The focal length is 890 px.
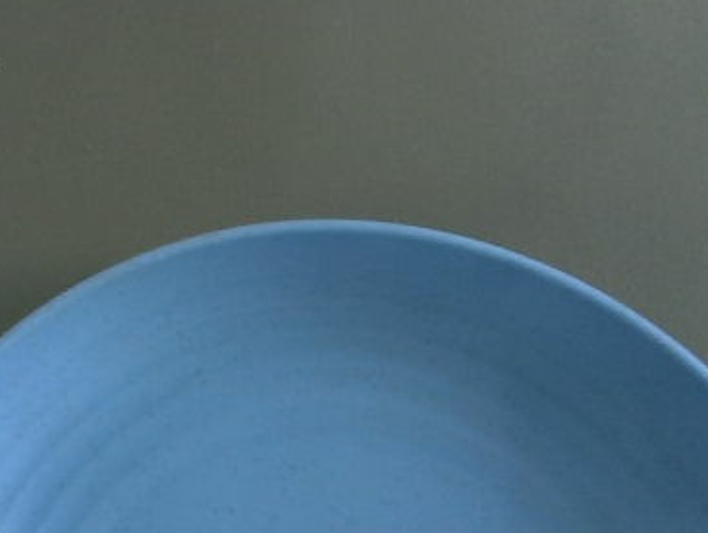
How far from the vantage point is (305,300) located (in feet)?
0.615

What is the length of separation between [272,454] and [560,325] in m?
0.066

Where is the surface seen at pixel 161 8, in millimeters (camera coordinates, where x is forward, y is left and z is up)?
(208, 46, 61)

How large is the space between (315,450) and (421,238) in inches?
2.03

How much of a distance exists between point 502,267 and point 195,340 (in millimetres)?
65

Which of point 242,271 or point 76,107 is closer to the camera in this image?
point 242,271

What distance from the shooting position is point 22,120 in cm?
20.5

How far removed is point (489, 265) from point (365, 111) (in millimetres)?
48

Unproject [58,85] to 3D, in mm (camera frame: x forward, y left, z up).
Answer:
(206, 70, 43)

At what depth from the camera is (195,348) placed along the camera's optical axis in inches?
7.45

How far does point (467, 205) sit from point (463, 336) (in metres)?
0.031

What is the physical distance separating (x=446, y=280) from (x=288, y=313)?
0.110 feet

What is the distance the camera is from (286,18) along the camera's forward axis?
20.7cm

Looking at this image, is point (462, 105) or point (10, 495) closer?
point (10, 495)

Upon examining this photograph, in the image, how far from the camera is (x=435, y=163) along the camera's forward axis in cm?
20.3

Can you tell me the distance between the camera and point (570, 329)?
187 mm

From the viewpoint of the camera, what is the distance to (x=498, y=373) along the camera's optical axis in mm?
192

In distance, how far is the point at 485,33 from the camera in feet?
0.679

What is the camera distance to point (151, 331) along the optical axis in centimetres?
18.5

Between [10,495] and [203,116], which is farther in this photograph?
[203,116]

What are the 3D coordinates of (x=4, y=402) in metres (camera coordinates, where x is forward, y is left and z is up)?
(0.180, 0.073, -0.029)
